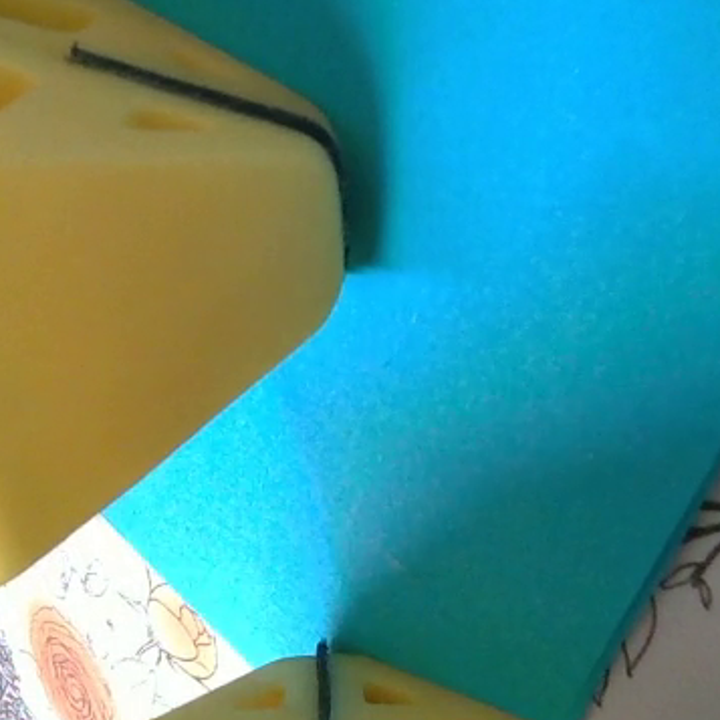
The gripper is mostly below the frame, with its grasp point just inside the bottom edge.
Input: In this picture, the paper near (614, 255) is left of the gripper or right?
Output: right
